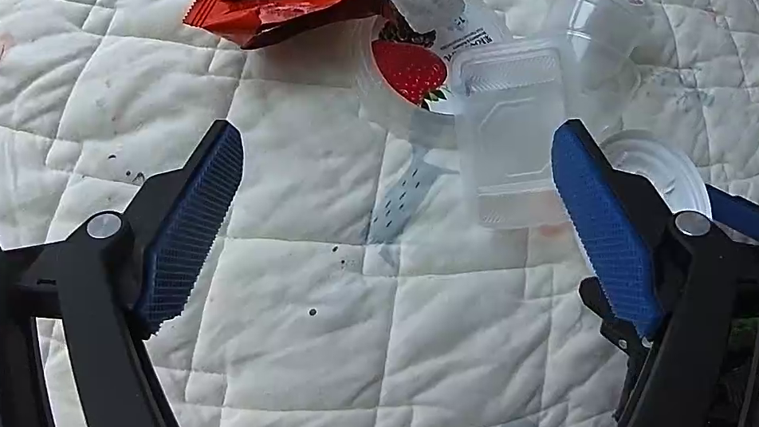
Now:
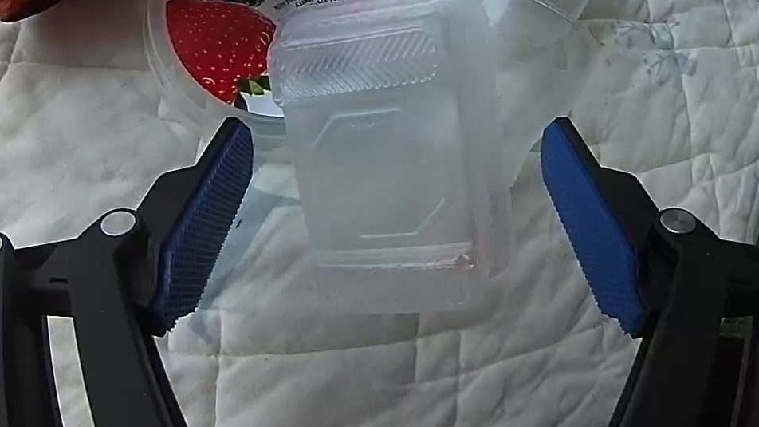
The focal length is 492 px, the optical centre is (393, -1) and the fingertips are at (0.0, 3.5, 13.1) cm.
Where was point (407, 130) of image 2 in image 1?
[538, 113]
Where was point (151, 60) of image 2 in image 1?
[353, 80]
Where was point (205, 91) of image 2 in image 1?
[401, 98]
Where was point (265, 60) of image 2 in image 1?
[440, 79]
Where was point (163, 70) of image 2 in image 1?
[363, 87]
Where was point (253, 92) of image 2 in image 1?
[431, 99]
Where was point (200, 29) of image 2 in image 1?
[395, 59]
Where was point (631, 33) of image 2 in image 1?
[664, 76]
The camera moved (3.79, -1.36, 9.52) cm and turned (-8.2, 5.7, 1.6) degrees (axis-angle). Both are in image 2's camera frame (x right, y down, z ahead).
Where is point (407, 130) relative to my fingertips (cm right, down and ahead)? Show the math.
Match in image 1: (538, 113)
Lens distortion: small
With the camera's turn undone = (538, 113) rotated by (8.2, -5.7, -1.6) degrees = (486, 36)
Shift in y = 36 - 130 = -94 px
Pixels from centre = 36 - (-1) = 37 px
Depth = (focal length * move down - pixels from centre * move ahead) / shift = (492 * (-1.36) - 37 * 9.52) / (-94) = (-669.12 - 352.24) / (-94) = -1021.36 / (-94) = 10.9 cm
Right of the camera = (x - centre x) * depth / focal length = (407 - 393) * 10.9 / 492 = 0.3 cm
Down from the camera = (y - centre y) * depth / focal length = (130 - (-1)) * 10.9 / 492 = 2.9 cm
From the fingertips = (right, down, depth) - fingertips = (0.3, 2.9, 10.9) - (0.0, 3.5, 13.1) = (0.3, -0.6, -2.2) cm
Between the fingers? maybe
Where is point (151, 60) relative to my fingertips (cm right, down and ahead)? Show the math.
Match in image 1: (353, 80)
Lens distortion: too large to triangulate
Depth ~ 15.0 cm
Right of the camera ~ -8.1 cm
Down from the camera ~ 2.0 cm
From the fingertips = (right, down, depth) - fingertips = (-8.1, 2.0, 15.0) - (0.0, 3.5, 13.1) = (-8.1, -1.5, 1.9) cm
Between the fingers? no
